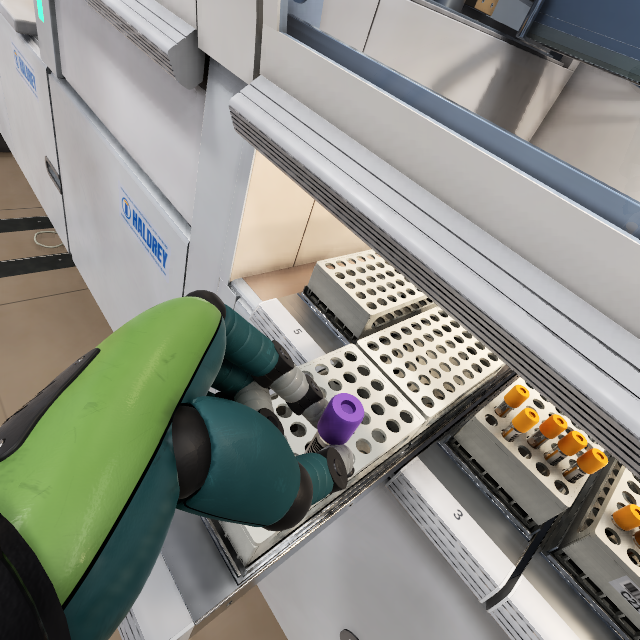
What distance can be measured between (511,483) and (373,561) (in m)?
0.244

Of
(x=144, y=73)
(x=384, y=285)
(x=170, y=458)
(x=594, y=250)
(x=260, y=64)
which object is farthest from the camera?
(x=144, y=73)

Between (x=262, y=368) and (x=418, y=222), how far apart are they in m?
0.197

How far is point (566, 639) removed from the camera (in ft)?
1.087

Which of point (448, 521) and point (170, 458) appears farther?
point (448, 521)

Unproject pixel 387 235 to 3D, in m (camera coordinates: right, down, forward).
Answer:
(0.053, -0.067, 0.312)

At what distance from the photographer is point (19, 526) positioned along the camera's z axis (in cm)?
6.1

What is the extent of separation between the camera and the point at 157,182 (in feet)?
2.474

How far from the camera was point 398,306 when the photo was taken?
0.510 m

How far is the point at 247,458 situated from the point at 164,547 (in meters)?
0.254

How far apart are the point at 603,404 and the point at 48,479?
0.267 meters

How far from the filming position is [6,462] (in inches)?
2.81

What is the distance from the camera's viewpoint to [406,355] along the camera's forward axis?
0.440 meters

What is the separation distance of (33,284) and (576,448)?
5.719 ft

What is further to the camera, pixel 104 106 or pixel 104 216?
pixel 104 216

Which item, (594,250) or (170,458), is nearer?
(170,458)

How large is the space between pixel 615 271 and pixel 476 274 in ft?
0.257

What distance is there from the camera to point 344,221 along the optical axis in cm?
35.6

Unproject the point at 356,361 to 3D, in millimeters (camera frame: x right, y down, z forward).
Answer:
(38, 43, 408)

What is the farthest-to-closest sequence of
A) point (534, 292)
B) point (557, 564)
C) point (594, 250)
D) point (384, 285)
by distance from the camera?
point (384, 285)
point (557, 564)
point (534, 292)
point (594, 250)

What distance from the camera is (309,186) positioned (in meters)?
0.373

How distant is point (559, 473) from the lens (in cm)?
38.2

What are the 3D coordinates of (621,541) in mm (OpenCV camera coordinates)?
(264, 194, 347)
